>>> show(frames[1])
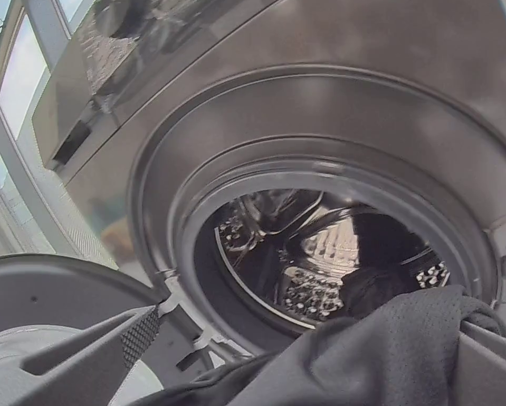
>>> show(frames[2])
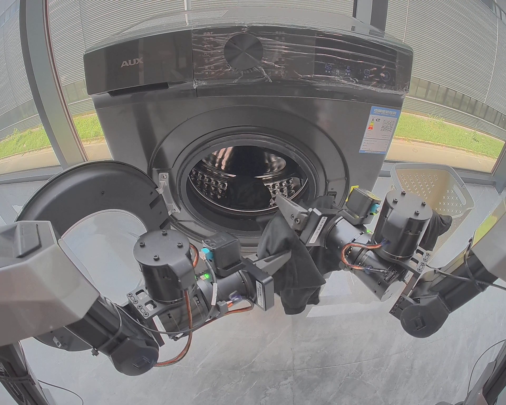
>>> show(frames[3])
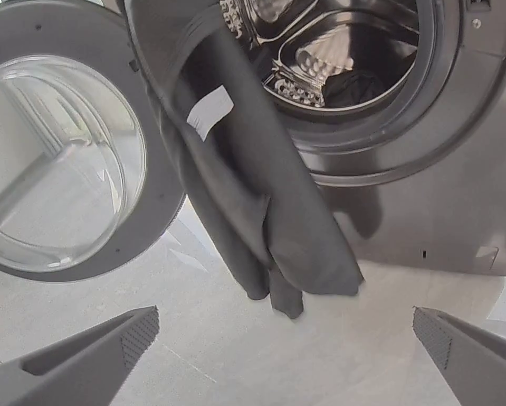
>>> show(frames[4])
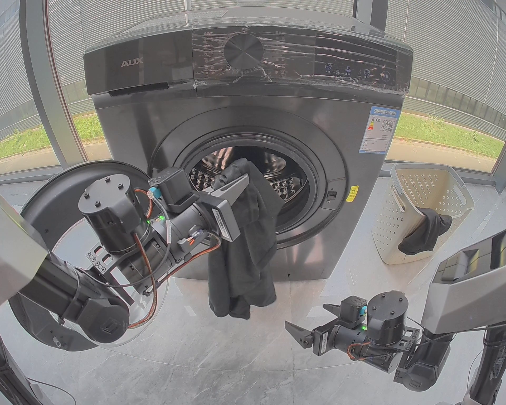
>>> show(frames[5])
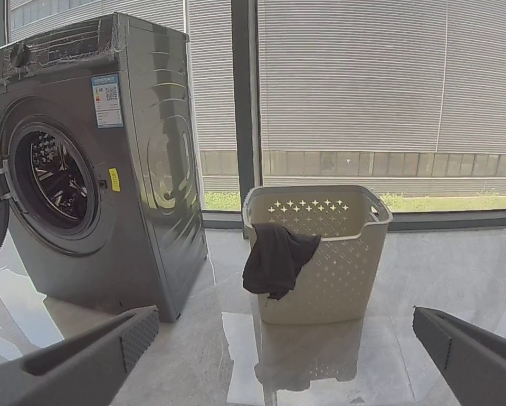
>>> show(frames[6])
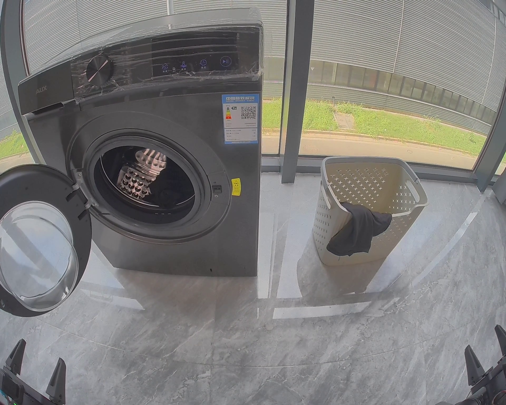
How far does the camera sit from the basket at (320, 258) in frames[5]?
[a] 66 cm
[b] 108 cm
a
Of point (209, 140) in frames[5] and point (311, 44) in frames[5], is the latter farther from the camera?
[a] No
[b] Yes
a
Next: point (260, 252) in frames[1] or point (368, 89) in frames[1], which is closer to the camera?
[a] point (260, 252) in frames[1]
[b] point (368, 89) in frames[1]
b
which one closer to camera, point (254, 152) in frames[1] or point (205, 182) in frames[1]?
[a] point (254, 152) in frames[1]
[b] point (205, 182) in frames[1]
a
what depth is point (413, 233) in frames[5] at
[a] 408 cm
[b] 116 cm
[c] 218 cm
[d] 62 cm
b
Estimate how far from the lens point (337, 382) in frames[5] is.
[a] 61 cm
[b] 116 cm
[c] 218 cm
a
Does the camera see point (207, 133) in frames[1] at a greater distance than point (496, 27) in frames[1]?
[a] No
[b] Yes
b
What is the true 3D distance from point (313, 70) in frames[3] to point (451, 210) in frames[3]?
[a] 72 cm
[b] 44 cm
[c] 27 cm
b
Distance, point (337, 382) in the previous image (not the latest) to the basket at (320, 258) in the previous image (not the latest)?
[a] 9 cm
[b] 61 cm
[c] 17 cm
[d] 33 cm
d
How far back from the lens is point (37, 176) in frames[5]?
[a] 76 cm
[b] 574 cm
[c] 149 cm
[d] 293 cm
a
